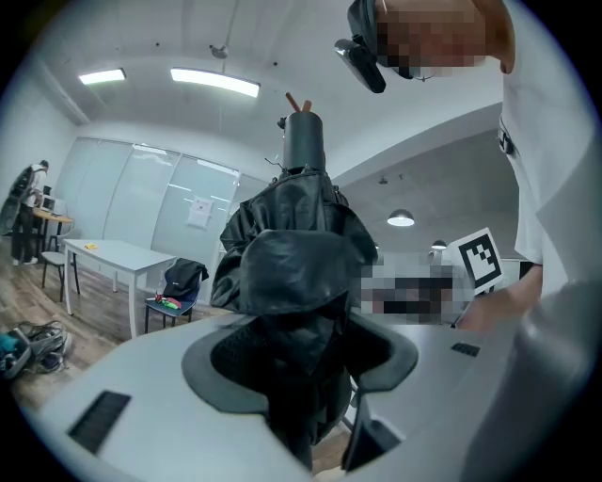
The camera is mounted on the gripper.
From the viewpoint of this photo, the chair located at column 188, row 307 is 3.8 ft away.
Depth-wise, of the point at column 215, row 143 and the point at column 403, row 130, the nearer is the point at column 403, row 130.
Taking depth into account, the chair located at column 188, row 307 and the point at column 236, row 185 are 6.6 ft apart.
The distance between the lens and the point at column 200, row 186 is 6.6 ft.
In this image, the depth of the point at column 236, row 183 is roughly 7.6 ft.
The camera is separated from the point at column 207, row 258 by 6.9 ft.
